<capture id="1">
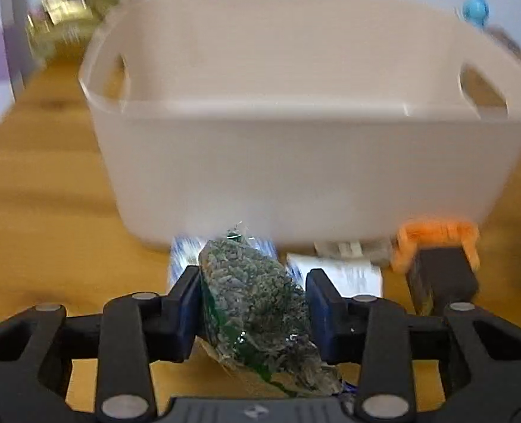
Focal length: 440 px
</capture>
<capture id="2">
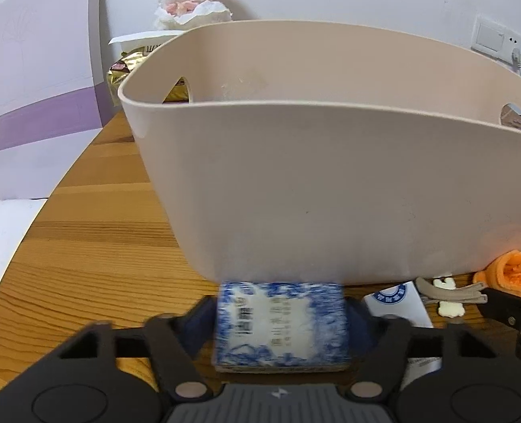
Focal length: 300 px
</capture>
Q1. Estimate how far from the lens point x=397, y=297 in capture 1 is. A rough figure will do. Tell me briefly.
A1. That's 28 centimeters.

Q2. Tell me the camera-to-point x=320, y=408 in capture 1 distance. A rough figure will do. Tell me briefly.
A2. Depth: 6 centimeters.

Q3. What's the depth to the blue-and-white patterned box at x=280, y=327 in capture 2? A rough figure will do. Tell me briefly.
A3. Maybe 13 centimeters.

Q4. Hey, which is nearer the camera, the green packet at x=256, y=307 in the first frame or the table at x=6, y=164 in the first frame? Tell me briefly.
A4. I'd say the green packet.

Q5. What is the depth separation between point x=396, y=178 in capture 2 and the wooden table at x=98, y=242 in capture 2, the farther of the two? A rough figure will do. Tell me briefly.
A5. by 11 centimeters

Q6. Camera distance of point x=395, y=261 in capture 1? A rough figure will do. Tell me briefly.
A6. 29 centimeters or so.

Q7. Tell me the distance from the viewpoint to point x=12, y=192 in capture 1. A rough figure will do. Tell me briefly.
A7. I'd estimate 33 centimeters.

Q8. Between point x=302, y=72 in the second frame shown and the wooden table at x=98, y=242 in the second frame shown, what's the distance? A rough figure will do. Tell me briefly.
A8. It comes to 23 centimeters.

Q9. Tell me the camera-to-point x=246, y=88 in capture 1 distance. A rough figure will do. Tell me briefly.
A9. Estimated at 41 centimeters.

